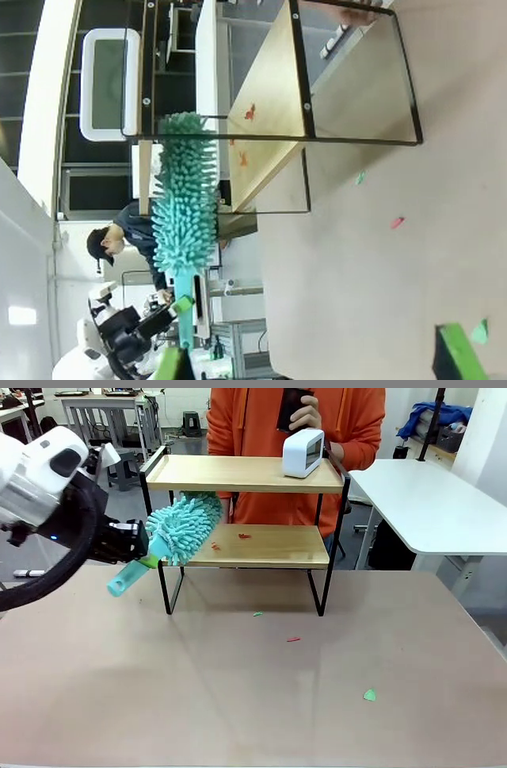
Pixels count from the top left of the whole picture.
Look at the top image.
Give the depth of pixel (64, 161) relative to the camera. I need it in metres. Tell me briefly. The distance from the camera to pixel (64, 161) is 5.144 m.
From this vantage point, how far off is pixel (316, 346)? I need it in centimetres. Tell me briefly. The z-distance from the camera to pixel (316, 346) is 88.3 cm.
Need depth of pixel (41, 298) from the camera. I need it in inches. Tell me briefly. From the viewpoint of this photo, pixel (41, 298) is 181.4 in away.
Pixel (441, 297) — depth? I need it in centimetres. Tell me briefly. In camera coordinates, pixel (441, 297) has a depth of 49.3 cm.
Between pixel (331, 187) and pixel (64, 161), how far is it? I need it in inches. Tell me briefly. The segment joining pixel (64, 161) and pixel (331, 187) has a length of 197.1 in.
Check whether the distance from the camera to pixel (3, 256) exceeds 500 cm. No.
